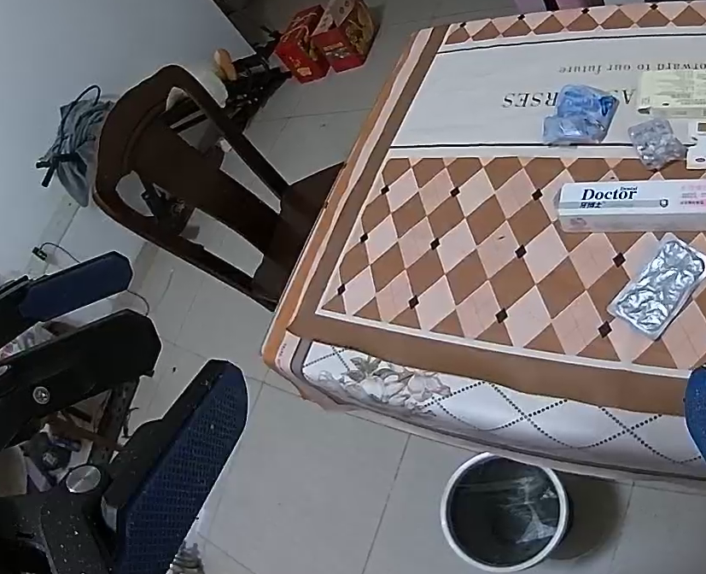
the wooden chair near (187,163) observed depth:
1254 mm.
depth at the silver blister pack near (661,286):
485 mm.
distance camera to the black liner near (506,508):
1094 mm.
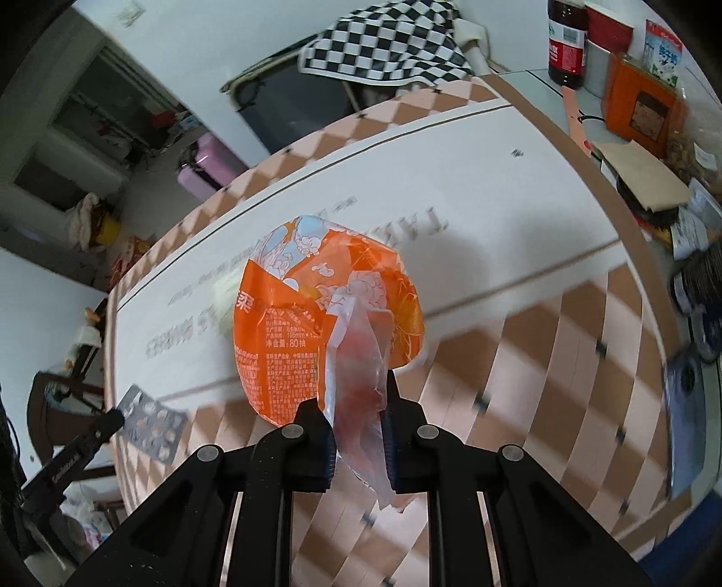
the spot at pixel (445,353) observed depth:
226 mm.
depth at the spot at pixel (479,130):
271 mm.
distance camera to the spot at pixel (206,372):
311 mm.
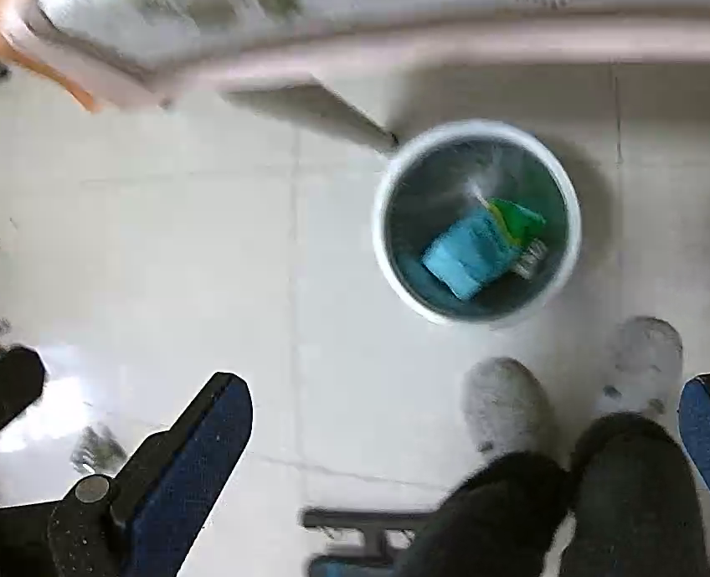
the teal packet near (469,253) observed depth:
700 mm.
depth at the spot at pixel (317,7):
228 mm.
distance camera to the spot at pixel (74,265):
1318 mm.
